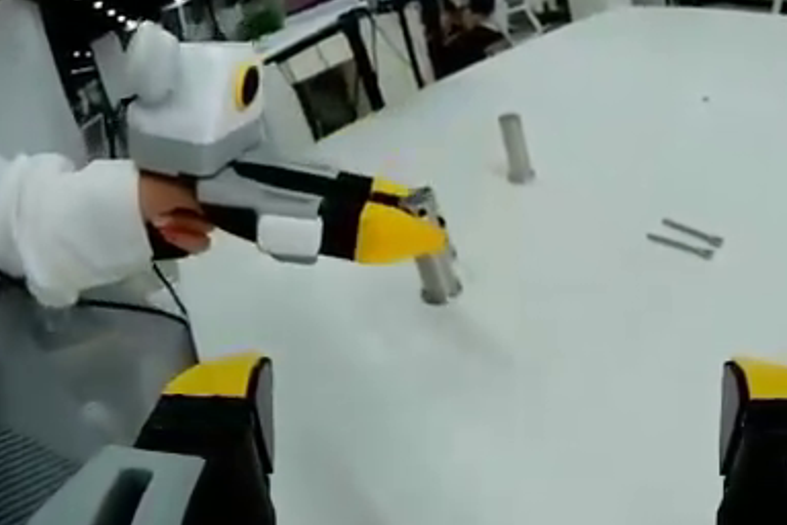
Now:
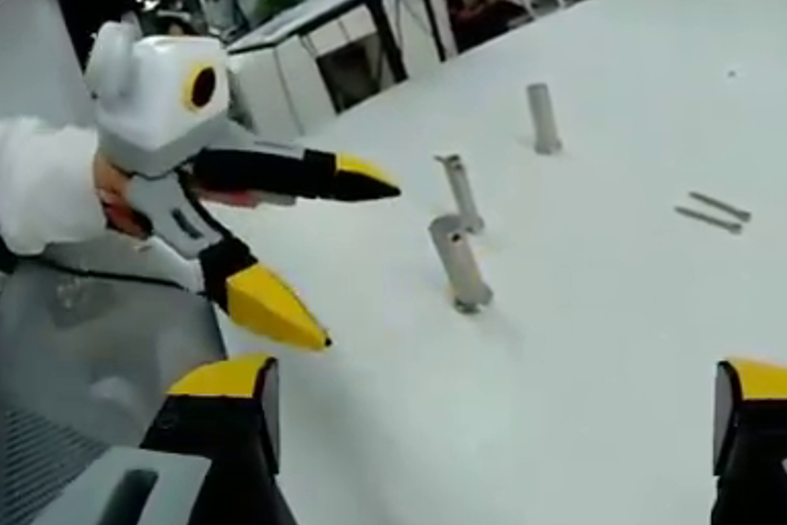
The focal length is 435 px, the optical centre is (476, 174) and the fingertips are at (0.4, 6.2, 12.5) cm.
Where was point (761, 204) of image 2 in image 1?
[733, 225]
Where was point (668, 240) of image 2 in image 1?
[641, 266]
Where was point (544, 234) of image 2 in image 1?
[518, 263]
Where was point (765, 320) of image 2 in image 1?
[739, 343]
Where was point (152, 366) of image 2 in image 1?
[133, 390]
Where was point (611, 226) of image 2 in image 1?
[584, 254]
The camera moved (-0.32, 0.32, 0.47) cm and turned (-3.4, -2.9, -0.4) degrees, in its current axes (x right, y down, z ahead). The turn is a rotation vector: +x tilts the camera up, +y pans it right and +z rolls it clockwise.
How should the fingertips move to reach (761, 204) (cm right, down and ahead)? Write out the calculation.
Same point in image 1: (733, 225)
Lens distortion: too large to triangulate
Depth by eye ≈ 26.9 cm
Right of the camera ≈ 20.8 cm
Down from the camera ≈ 2.1 cm
From the fingertips = (right, down, depth) − fingertips = (20.8, 2.1, 26.9) − (0.4, 6.2, 12.5) = (20.4, -4.1, 14.4) cm
Between the fingers? no
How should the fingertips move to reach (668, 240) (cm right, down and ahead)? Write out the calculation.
Same point in image 1: (641, 266)
Lens distortion: too large to triangulate
Depth by eye ≈ 27.0 cm
Right of the camera ≈ 12.9 cm
Down from the camera ≈ 4.4 cm
From the fingertips = (right, down, depth) − fingertips = (12.9, 4.4, 27.0) − (0.4, 6.2, 12.5) = (12.5, -1.8, 14.5) cm
Between the fingers? no
